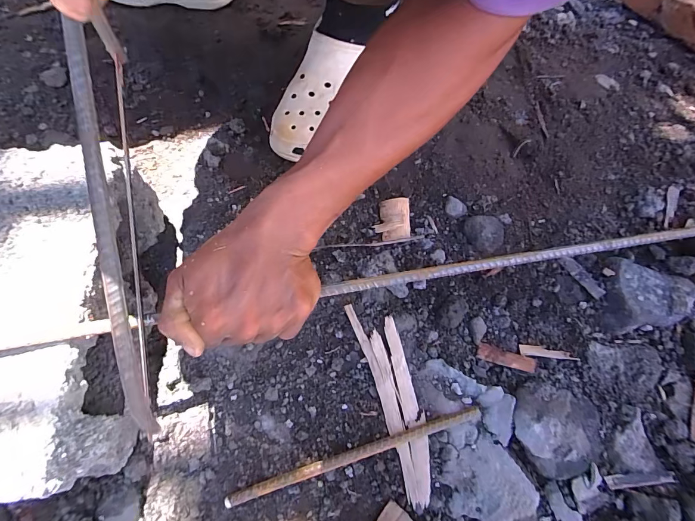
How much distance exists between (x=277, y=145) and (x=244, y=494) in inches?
14.72

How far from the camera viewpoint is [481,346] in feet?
1.235

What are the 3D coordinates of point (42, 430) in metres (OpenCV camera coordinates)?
(-0.206, 0.115, 0.241)

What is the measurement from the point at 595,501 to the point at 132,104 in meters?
0.733

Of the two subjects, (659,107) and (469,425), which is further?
(659,107)

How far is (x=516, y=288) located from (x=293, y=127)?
317 mm

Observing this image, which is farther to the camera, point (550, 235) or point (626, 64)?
point (626, 64)

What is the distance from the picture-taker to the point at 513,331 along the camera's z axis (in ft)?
1.228

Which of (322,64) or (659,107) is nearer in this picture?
(322,64)

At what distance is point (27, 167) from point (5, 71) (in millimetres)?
435

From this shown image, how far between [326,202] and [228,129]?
28.7cm

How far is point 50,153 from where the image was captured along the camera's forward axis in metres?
0.322

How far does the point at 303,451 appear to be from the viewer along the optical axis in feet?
1.128

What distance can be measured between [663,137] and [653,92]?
11.0 cm

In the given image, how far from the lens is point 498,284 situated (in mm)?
392

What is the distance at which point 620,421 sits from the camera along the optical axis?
1.082ft

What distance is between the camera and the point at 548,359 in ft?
1.174

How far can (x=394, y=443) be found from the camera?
33.3 centimetres

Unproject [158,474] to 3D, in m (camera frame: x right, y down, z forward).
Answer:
(-0.178, 0.202, 0.335)

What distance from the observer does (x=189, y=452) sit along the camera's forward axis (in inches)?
13.48

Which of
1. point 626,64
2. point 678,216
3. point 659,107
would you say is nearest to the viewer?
point 678,216

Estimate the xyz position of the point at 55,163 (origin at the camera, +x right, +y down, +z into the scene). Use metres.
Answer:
(-0.261, -0.087, 0.319)

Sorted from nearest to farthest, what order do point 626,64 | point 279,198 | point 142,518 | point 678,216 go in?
1. point 279,198
2. point 142,518
3. point 678,216
4. point 626,64
